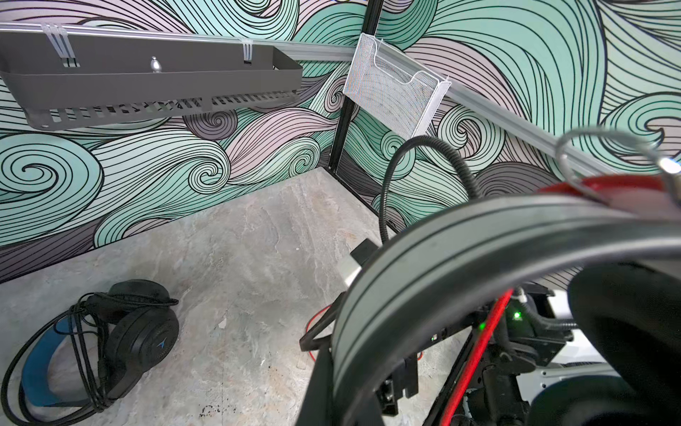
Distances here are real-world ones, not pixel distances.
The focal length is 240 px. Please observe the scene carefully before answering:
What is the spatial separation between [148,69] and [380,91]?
1.695 ft

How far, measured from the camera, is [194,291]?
0.53m

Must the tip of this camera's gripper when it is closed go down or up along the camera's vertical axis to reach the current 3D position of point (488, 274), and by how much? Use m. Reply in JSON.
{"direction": "up", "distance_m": 0.039}

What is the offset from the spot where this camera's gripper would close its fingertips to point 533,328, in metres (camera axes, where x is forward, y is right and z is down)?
(0.154, 0.207, 0.055)

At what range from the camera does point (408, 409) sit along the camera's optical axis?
1.574 feet

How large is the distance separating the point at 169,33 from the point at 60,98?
0.22 metres

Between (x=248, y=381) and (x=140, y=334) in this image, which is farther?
(x=248, y=381)

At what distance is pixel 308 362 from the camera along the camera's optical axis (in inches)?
19.39

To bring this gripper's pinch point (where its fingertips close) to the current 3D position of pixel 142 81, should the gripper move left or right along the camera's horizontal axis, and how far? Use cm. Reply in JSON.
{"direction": "left", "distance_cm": 25.6}

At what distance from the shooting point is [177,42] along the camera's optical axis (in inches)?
16.33

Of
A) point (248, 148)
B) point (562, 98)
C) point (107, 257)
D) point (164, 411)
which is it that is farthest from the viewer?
point (248, 148)

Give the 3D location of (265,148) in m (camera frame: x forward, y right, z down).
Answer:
(0.739, -0.216, -0.204)

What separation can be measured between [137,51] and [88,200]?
0.32 metres

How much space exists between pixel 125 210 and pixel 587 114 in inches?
39.57

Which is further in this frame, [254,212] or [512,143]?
[254,212]

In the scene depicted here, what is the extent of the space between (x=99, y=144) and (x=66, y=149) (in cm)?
4.6

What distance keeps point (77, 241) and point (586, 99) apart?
42.83 inches

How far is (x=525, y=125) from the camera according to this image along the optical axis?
0.52 meters

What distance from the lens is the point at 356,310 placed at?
75mm

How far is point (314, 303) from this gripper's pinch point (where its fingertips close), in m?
0.51

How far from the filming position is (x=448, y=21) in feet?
1.87

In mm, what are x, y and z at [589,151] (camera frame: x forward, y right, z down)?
(480, 512, -127)

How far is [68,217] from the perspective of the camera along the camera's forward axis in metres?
0.49

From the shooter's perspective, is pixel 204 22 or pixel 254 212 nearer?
pixel 204 22

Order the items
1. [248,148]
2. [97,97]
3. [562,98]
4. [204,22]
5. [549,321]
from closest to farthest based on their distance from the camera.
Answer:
[549,321] → [97,97] → [204,22] → [562,98] → [248,148]

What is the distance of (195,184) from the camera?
64.6cm

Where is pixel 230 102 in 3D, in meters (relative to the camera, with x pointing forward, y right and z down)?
(0.425, -0.187, -0.195)
